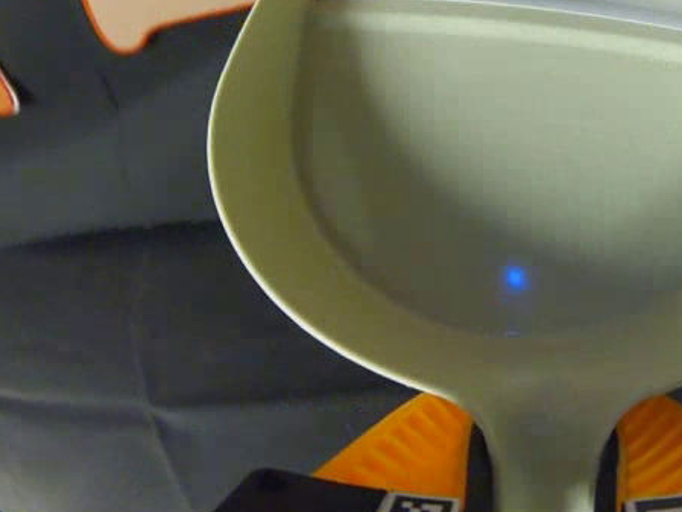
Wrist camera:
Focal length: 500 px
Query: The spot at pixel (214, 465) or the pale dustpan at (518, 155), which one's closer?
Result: the pale dustpan at (518, 155)
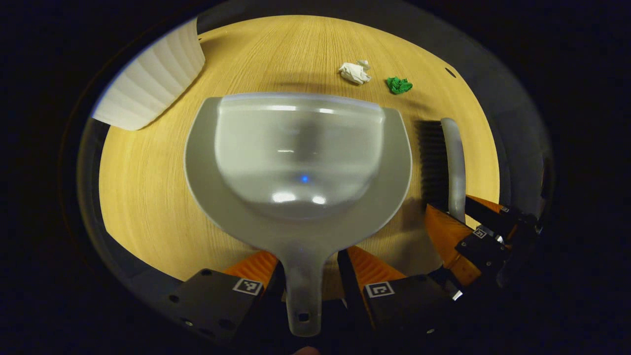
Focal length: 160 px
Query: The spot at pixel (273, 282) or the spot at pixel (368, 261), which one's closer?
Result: the spot at pixel (273, 282)
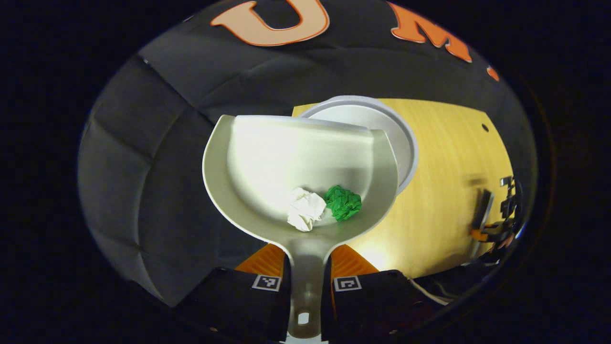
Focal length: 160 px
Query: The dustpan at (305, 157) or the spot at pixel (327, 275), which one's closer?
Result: the spot at pixel (327, 275)
